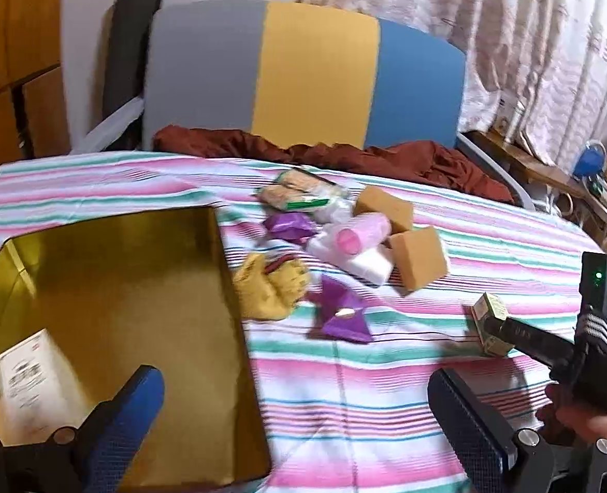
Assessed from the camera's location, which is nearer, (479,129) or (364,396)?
(364,396)

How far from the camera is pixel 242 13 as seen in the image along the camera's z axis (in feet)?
2.67

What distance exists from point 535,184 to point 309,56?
3.291 ft

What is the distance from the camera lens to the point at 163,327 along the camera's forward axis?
0.871ft

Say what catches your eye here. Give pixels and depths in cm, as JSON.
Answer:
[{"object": "yellow packet", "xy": [269, 288], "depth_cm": 27.7}, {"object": "white carton", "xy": [33, 378], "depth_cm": 14.4}, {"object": "pink-capped bottle", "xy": [357, 233], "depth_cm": 32.7}, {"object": "green-trimmed snack pack", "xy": [298, 192], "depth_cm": 40.4}, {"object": "white block", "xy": [370, 267], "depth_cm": 34.2}, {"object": "open gold tin box", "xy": [142, 306], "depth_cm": 27.8}]

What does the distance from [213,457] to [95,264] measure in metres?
0.25

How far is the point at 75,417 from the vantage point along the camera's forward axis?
0.14 metres

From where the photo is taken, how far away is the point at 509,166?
3.362ft

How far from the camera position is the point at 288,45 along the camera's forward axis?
0.87 meters

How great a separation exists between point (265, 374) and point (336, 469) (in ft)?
0.32

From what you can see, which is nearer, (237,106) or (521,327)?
(521,327)

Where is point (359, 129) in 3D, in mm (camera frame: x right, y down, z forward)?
(192, -403, 1026)

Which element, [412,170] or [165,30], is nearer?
[412,170]

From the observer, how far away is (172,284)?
306 mm

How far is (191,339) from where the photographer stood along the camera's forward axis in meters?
0.26

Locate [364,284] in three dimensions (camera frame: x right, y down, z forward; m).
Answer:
(0.068, 0.041, 0.344)

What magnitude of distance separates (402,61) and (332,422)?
1105 mm

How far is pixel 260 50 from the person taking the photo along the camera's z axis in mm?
864
